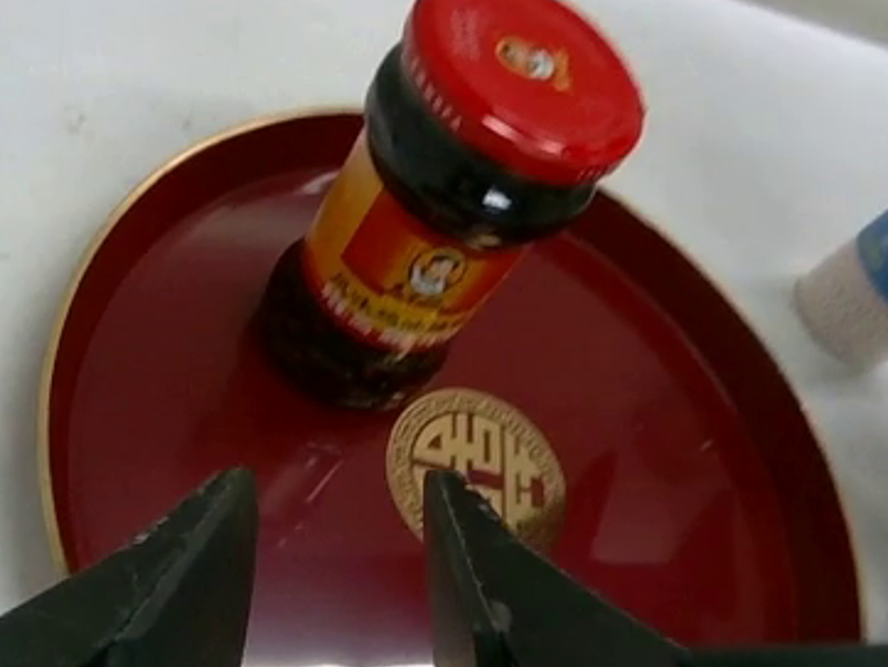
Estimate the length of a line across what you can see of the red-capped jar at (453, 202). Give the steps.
True size ≈ 13.6 cm
Edges: (343, 404), (562, 5)
Size in the image = √((562 − 343)² + (404 − 5)²) = 455 px
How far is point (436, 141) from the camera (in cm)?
22.6
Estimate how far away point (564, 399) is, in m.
0.371
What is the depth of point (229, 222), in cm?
34.8
